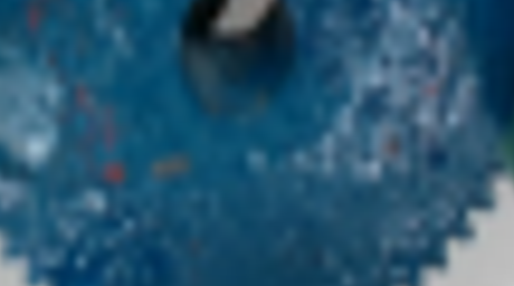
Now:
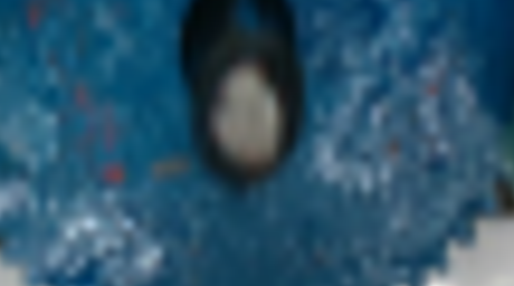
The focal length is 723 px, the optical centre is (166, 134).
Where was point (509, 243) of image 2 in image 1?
out of view
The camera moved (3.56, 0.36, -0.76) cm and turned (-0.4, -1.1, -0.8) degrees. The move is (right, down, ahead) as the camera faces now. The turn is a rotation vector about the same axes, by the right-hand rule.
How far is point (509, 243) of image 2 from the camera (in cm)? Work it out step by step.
Match in image 1: out of view, so can't triangulate
Depth ≈ 31.3 cm
